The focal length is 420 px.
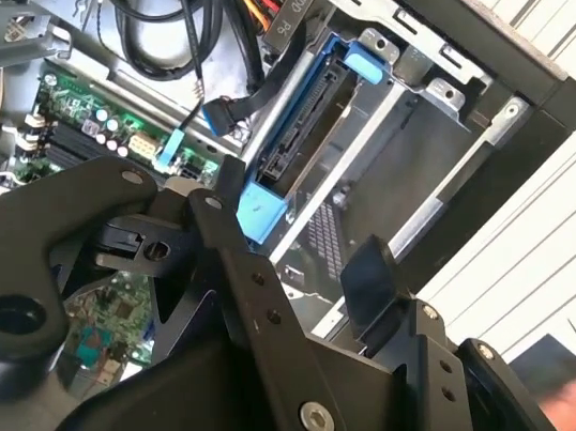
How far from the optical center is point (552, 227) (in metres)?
0.384

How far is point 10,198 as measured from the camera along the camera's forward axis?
0.077 meters

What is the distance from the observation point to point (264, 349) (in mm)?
71

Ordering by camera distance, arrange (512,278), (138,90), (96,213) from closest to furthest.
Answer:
(96,213), (138,90), (512,278)

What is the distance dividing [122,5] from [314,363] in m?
0.293

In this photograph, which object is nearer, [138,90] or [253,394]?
[253,394]

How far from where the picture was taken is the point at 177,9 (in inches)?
11.97

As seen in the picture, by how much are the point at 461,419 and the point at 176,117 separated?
0.311m

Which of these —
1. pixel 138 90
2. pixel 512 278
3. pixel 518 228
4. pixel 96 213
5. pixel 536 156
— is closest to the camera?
pixel 96 213

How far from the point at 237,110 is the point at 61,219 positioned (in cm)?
19.0

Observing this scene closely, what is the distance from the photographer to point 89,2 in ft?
0.826

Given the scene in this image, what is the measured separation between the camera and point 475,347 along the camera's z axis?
113 millimetres

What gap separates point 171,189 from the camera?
11.6 centimetres

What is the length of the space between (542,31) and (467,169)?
0.202 meters

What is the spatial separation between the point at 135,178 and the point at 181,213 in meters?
0.017

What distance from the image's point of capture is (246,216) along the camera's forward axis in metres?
0.206

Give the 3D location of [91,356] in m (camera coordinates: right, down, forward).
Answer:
(-0.193, 0.139, 0.409)

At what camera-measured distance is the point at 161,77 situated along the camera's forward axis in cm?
31.7

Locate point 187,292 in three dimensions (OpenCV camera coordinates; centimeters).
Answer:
(-2.5, 1.9, 10.3)

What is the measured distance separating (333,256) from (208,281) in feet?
0.623

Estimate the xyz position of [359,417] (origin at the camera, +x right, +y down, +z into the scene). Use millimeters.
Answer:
(13, 37, 75)

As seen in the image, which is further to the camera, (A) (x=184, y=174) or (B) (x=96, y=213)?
(A) (x=184, y=174)
